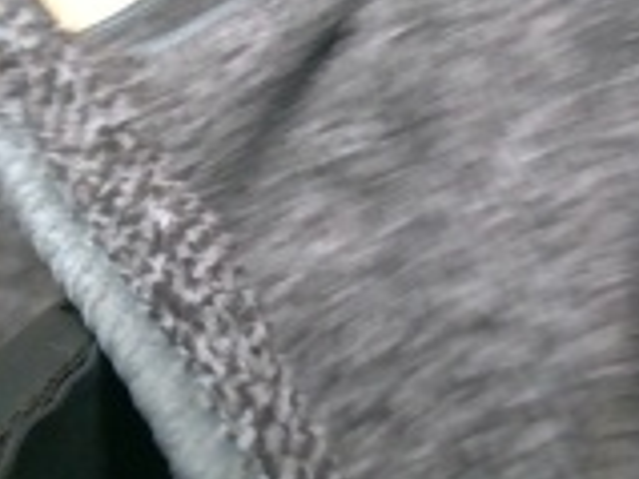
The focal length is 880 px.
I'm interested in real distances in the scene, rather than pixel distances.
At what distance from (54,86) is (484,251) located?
0.052 metres

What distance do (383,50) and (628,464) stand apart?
0.223 ft

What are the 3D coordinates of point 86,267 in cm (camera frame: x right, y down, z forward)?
(-1.9, 0.2, 7.7)

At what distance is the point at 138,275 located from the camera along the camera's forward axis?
0.075m

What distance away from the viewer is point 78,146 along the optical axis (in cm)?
8.9

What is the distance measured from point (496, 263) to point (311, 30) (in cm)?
4.7

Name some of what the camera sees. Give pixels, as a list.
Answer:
- cloth (576,175)

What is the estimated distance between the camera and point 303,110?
0.129 meters

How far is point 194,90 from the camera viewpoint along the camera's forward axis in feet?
0.410

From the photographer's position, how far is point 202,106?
0.408 feet

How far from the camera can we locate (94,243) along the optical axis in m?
0.078

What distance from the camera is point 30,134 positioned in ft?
0.301

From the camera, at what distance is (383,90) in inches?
4.99

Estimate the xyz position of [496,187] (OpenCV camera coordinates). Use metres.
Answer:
(0.023, -0.007, 0.113)
